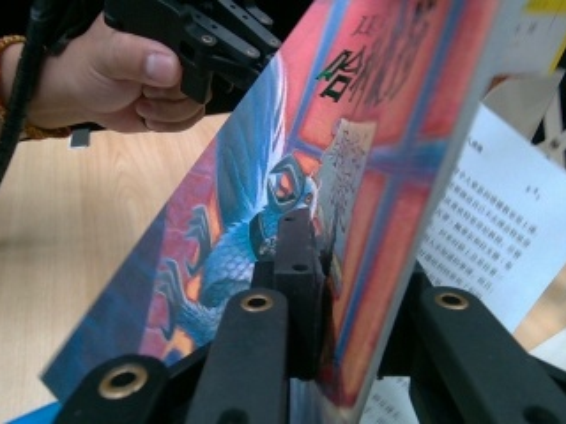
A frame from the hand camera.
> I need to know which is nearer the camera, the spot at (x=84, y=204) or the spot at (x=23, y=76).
the spot at (x=23, y=76)
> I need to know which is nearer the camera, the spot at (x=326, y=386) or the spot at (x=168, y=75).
the spot at (x=326, y=386)
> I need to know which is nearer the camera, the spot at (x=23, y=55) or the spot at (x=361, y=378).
the spot at (x=361, y=378)
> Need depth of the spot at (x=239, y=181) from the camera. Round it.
approx. 15 cm
